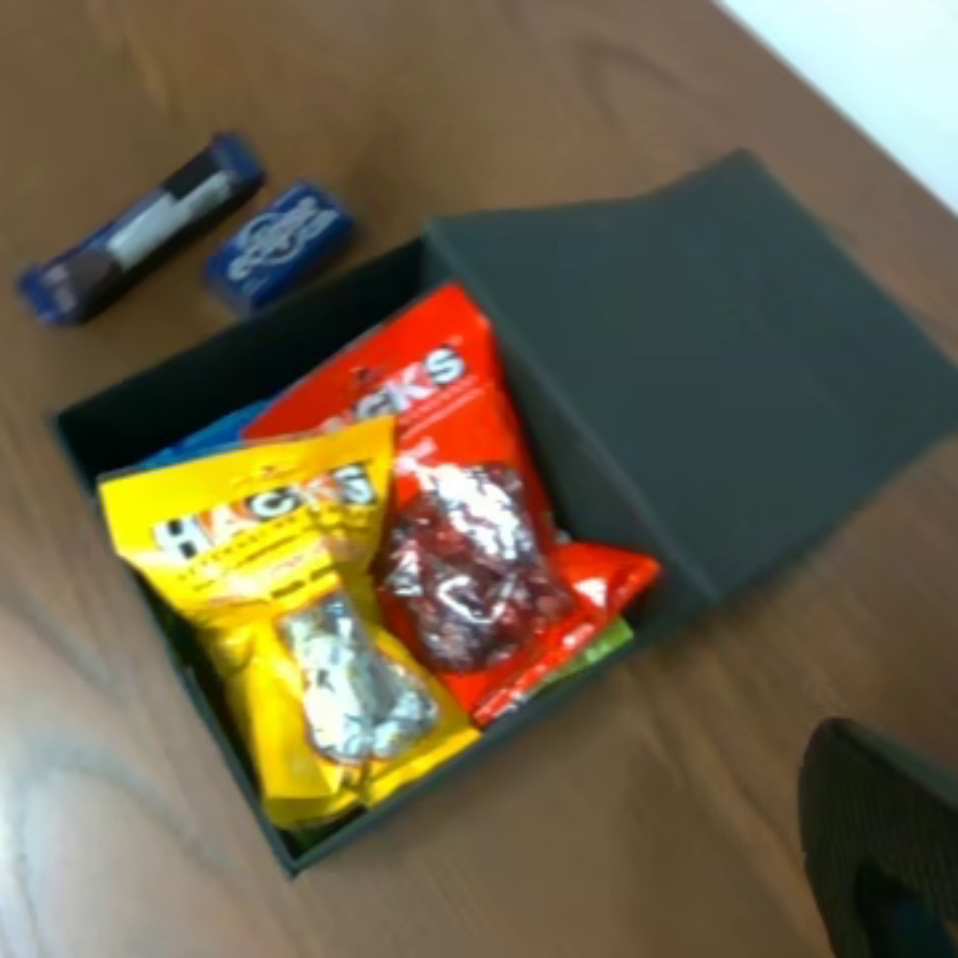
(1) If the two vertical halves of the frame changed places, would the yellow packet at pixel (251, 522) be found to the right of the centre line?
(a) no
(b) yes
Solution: b
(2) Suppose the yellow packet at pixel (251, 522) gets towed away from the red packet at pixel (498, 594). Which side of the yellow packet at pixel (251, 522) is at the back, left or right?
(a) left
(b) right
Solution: b
